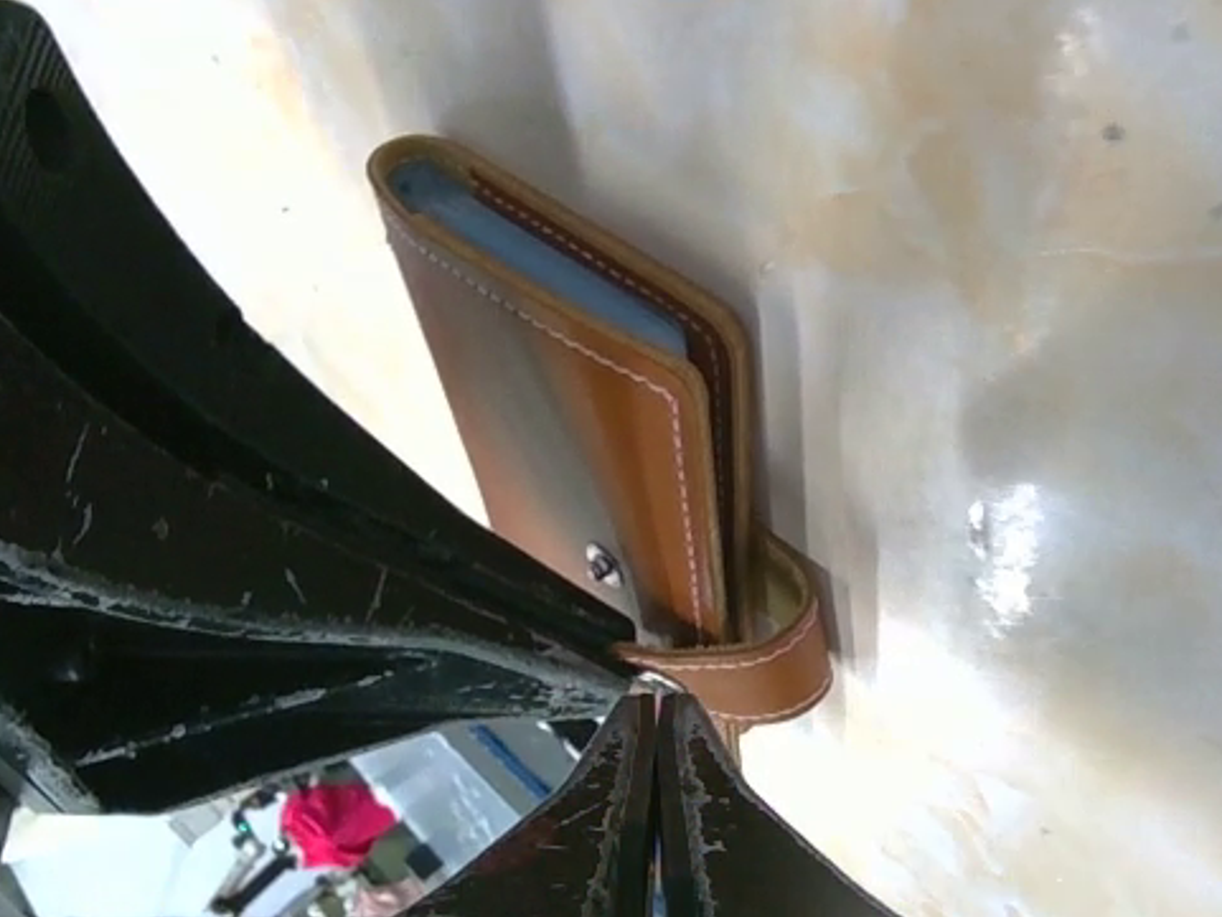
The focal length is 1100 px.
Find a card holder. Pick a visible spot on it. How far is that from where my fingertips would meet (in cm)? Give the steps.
Where the fingertips would meet: pixel (660, 715), depth: about 14.9 cm
Card holder: pixel (595, 372), depth: about 14.7 cm
Ahead = object depth - fingertip depth = 14.7 - 14.9 = -0.2 cm
Right of the fingertips: about -0.9 cm
Down from the fingertips: about -4.6 cm
Total distance = sqrt(ahead^2 + right^2 + down^2) = sqrt((-0.2)^2 + (-0.9)^2 + (-4.6)^2) = 4.7 cm
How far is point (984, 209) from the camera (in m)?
0.103
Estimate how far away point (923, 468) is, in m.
0.133
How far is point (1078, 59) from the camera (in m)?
0.087
